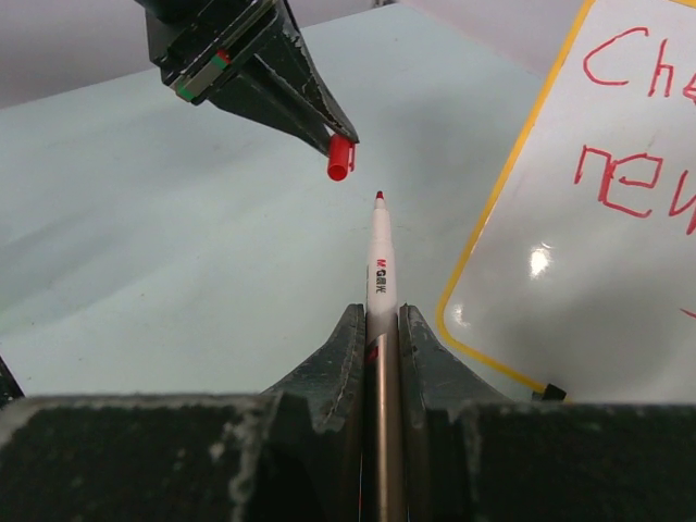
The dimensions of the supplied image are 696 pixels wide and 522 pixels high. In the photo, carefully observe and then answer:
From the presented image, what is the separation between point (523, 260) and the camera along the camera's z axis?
0.320 m

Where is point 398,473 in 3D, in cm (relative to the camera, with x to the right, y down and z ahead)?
(1.1, 4.4, 9.6)

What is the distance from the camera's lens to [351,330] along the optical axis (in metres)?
0.118

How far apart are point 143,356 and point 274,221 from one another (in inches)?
6.24

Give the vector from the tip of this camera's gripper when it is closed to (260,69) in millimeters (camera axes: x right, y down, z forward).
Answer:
(-53, -109, 76)

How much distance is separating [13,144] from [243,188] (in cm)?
22.1

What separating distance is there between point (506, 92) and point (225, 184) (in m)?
0.409

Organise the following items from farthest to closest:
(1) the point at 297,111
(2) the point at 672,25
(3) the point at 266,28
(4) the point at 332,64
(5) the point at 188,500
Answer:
(4) the point at 332,64
(2) the point at 672,25
(1) the point at 297,111
(3) the point at 266,28
(5) the point at 188,500

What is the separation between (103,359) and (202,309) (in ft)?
0.237

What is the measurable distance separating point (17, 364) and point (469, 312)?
308 mm

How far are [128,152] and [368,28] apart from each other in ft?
1.376

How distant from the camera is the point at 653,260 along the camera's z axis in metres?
0.293

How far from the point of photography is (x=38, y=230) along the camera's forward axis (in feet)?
1.318

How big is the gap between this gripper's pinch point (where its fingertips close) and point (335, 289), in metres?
0.240

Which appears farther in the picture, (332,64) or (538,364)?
(332,64)

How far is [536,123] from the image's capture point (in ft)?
1.036

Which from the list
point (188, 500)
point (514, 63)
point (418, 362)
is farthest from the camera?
point (514, 63)

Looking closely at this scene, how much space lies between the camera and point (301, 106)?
0.802 ft

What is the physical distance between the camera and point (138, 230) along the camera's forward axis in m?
0.411

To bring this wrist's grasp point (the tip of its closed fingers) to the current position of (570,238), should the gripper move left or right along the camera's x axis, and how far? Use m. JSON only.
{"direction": "right", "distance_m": 0.141}

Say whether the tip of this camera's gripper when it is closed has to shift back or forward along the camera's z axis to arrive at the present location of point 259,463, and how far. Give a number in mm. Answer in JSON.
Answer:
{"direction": "back", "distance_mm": 113}

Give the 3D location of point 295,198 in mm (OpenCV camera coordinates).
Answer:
(-49, -60, 453)

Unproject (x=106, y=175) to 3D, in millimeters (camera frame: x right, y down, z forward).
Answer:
(-223, -79, 450)

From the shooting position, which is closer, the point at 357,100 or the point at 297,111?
the point at 297,111

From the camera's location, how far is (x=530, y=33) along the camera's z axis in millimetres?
649

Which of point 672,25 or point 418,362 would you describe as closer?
point 418,362

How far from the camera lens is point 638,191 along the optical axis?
295 millimetres
